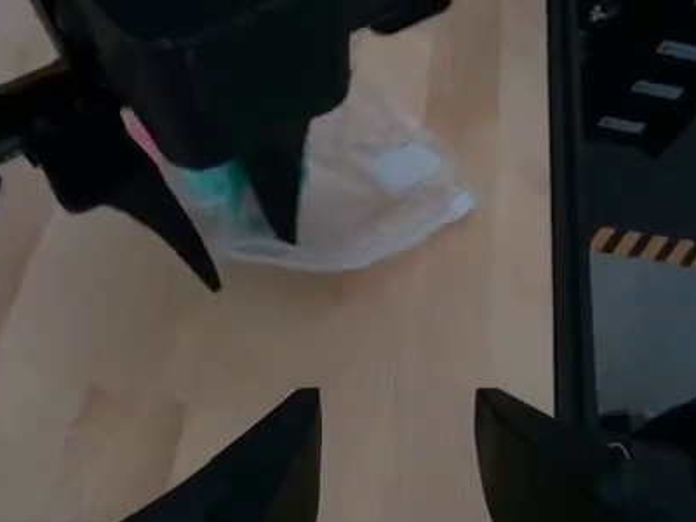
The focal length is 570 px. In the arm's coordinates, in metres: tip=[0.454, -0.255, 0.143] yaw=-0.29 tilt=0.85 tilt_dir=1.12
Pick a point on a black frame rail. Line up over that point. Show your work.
Black frame rail: pixel (571, 207)
Going straight down, the gripper lands at: (312, 520)
Offset right in the image ~ 0.140 m
Offset up in the image ~ 0.167 m
Image right, in the arm's axes = (cos(yaw), sin(yaw)) = (cos(-0.29), sin(-0.29)) = (0.958, -0.286)
Image up, in the arm's axes = (-sin(yaw), cos(yaw)) = (0.286, 0.958)
Move = offset right * image right + offset up * image up = 0.140 * (0.958, -0.286) + 0.167 * (0.286, 0.958) = (0.182, 0.120) m
Target = tip + move = (0.454, -0.255) + (0.182, 0.120) = (0.636, -0.135) m
Distance to move = sqrt(0.182**2 + 0.120**2) = 0.218 m
Already lined up (within 0.02 m)? 0.218 >= 0.02, so no
